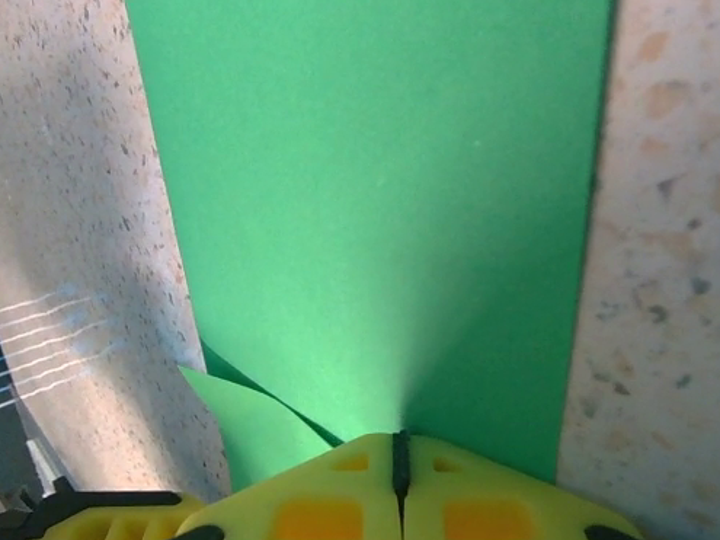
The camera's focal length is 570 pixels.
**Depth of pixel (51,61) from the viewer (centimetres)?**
18.4

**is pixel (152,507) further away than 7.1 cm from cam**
Yep.

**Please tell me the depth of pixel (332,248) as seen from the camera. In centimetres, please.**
9.3

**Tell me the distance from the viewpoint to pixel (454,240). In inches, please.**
2.8

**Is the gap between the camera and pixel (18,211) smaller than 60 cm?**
Yep.

